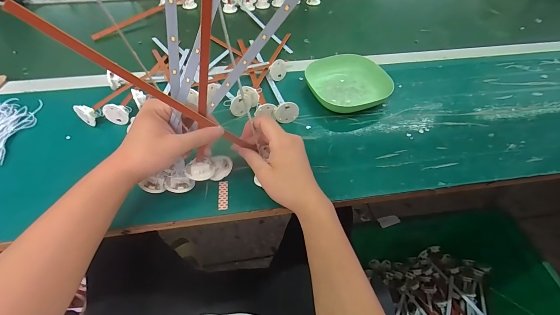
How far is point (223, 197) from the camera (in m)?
0.376
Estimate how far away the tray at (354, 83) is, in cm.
51.4
